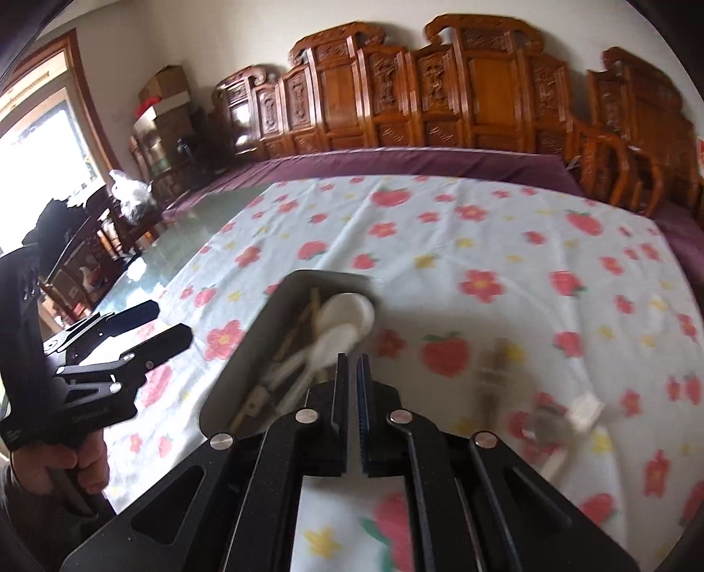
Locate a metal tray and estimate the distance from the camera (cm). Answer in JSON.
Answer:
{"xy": [247, 352], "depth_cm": 26.3}

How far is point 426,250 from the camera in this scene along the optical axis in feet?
1.22

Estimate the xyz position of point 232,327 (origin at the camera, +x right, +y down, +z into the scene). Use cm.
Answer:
(-16.3, 4.3, 35.1)

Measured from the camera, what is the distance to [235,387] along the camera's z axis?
248 mm

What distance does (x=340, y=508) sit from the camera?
0.577ft

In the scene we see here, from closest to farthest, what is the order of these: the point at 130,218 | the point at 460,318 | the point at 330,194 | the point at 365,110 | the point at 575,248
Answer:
the point at 460,318
the point at 575,248
the point at 330,194
the point at 365,110
the point at 130,218

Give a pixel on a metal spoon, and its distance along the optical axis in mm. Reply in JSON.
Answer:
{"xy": [546, 427], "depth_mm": 172}

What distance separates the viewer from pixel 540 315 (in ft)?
0.83

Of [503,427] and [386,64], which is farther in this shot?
[386,64]

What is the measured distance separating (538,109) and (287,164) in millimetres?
1205

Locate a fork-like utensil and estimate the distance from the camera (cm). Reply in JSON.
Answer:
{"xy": [497, 365], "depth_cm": 23.2}

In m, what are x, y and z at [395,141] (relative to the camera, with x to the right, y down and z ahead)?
(0.205, -0.711, 1.080)

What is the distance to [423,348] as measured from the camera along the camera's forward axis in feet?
0.88

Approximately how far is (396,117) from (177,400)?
1258mm

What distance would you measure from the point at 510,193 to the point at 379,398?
518mm

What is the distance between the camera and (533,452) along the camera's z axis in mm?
165

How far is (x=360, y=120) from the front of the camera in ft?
3.56

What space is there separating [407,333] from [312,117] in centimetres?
133.4

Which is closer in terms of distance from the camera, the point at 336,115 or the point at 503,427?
the point at 503,427

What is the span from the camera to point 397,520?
0.525ft
